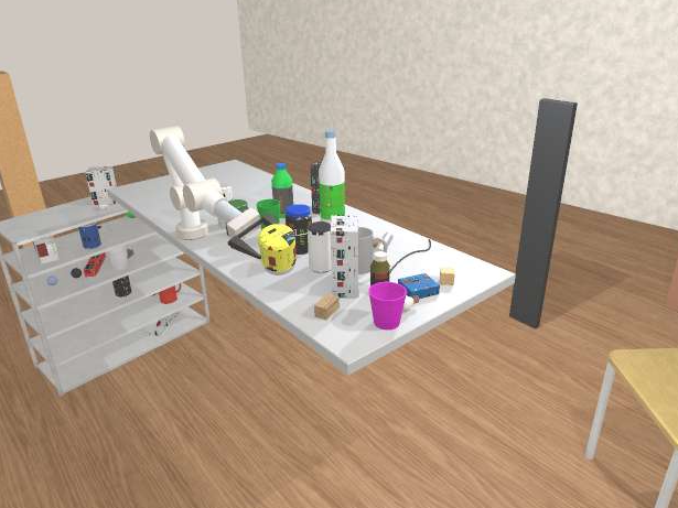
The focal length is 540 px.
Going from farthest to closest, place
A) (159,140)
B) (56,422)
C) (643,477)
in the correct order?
(56,422), (643,477), (159,140)

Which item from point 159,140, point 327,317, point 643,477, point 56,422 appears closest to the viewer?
point 327,317

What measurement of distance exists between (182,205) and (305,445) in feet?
3.481

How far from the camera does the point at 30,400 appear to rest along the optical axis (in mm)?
2324

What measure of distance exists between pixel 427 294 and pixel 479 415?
1.120m

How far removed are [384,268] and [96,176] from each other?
1.594 m

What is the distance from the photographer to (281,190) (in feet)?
5.658

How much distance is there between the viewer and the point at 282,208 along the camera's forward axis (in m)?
1.753

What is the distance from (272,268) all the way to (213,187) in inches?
11.37

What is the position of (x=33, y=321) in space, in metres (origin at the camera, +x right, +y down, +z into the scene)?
(-1.329, 0.292, 2.335)

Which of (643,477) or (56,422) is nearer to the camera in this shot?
(643,477)

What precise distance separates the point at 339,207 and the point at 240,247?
44.6 centimetres

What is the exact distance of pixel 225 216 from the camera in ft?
4.365

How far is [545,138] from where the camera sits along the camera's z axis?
2396 mm

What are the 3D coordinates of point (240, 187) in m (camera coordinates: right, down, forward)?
(-0.371, -0.250, 2.044)

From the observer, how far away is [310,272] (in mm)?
1430

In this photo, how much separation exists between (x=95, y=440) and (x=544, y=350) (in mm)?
1998

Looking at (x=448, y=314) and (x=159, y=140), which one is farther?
(x=159, y=140)

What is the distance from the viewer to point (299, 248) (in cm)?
151.1

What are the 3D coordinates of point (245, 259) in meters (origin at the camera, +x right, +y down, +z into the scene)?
(-0.261, 0.015, 1.506)

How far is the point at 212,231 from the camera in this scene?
5.513 ft

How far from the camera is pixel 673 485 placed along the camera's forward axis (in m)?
1.528
